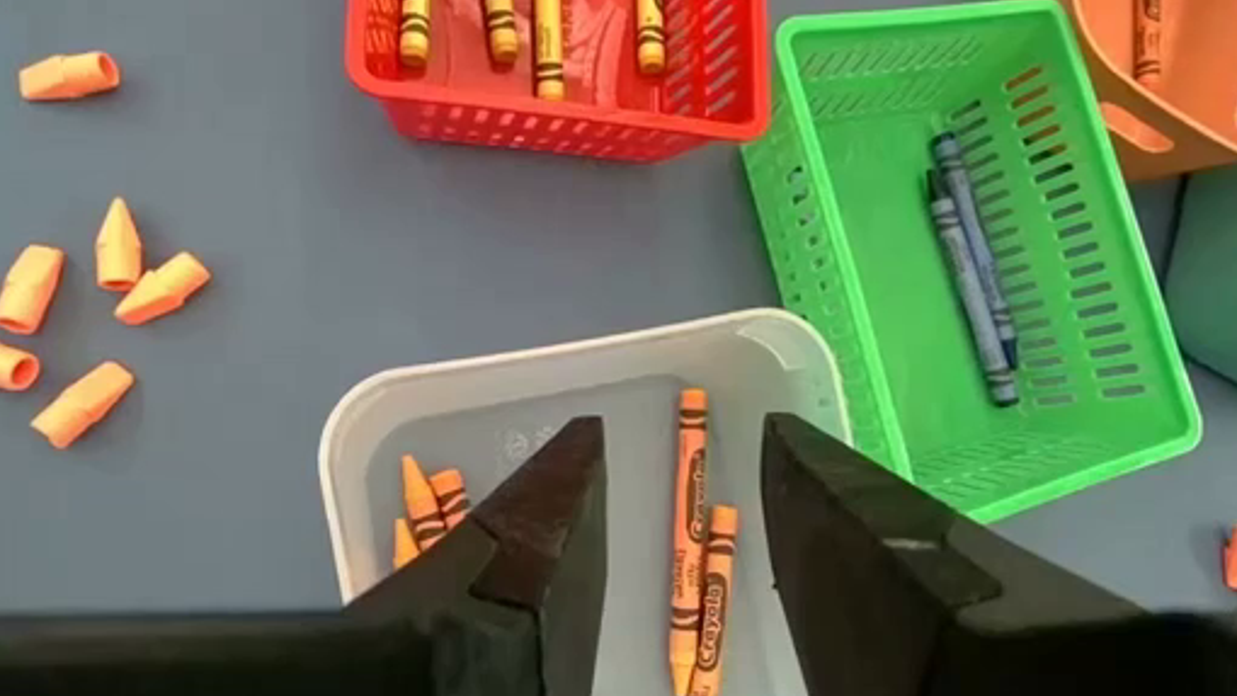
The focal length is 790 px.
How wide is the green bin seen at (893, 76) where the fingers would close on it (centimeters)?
About 11.2 centimeters, judging by the image.
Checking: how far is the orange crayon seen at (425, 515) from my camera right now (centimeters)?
Depth: 22.3 centimeters.
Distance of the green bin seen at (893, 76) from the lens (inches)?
Estimated at 10.6 inches.
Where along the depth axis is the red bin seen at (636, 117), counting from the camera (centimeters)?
I'd estimate 20.8 centimeters.
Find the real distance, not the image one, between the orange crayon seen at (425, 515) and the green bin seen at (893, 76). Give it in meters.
I'd say 0.210 meters.
